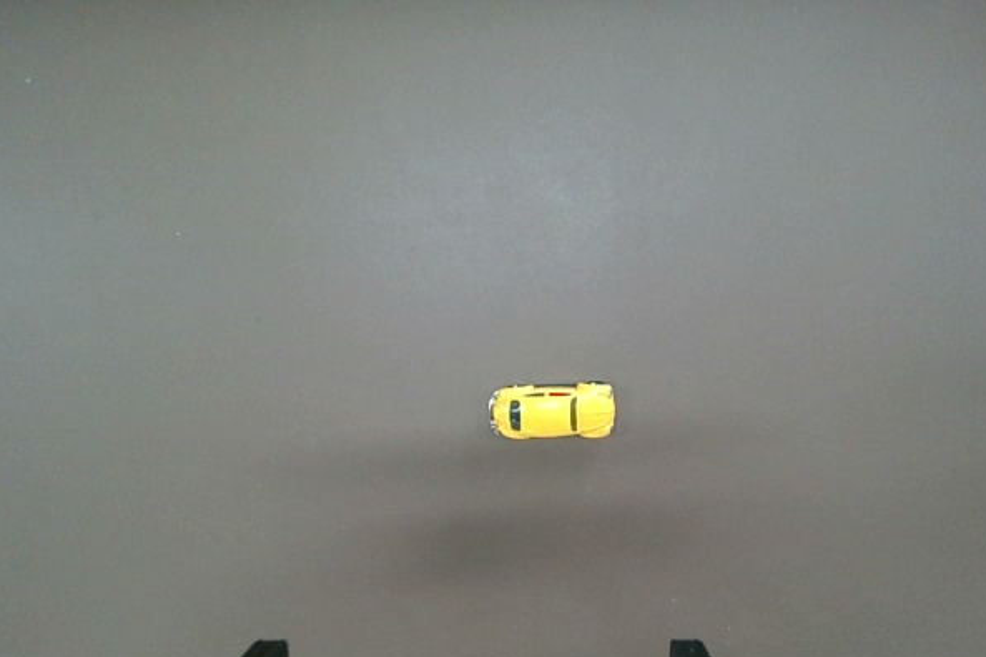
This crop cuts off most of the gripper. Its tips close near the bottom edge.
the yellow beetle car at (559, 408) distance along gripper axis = 387 mm
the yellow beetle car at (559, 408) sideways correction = 41 mm to the right
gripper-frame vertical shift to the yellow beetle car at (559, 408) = 27 mm up
